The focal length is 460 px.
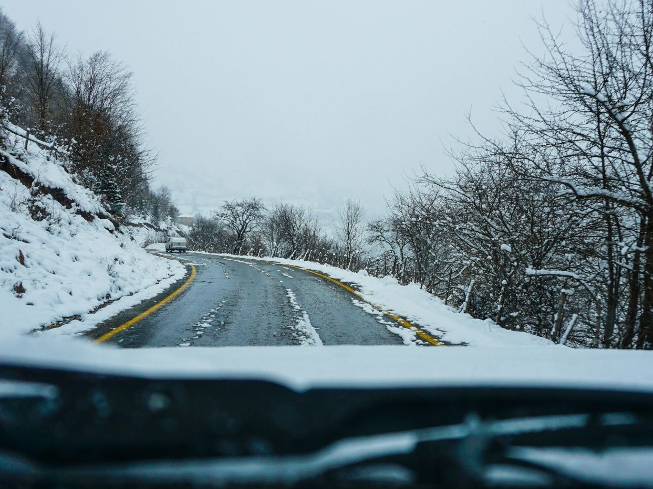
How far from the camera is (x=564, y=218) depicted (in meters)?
8.71

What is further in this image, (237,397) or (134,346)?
(134,346)

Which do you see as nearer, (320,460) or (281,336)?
(320,460)

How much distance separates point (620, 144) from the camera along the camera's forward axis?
760 centimetres

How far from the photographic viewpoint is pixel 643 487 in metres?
1.17

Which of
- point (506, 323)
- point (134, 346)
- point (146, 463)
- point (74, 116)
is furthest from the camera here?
point (74, 116)

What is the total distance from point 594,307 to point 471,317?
2.64 meters

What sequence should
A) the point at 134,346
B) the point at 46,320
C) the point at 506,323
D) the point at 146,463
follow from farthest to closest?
the point at 506,323 → the point at 46,320 → the point at 134,346 → the point at 146,463

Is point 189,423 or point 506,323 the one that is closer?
point 189,423

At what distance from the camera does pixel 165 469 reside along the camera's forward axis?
3.69 feet

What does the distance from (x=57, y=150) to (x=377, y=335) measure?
18524mm

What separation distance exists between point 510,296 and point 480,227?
1696mm

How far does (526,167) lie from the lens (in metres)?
8.38

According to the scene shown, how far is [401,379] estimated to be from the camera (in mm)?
1371

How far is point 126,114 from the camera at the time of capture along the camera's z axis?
26.2 m

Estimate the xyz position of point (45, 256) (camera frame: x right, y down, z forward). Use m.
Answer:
(-6.42, 0.27, 10.72)

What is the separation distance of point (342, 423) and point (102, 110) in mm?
25919

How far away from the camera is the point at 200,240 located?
73.9 metres

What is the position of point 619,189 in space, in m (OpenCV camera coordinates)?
(4.98, -0.94, 7.67)

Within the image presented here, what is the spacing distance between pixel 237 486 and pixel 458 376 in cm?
73

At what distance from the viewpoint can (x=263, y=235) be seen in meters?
59.3

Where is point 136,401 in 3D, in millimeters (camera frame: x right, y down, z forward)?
(-476, 395, 1182)

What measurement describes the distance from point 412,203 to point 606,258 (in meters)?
8.13
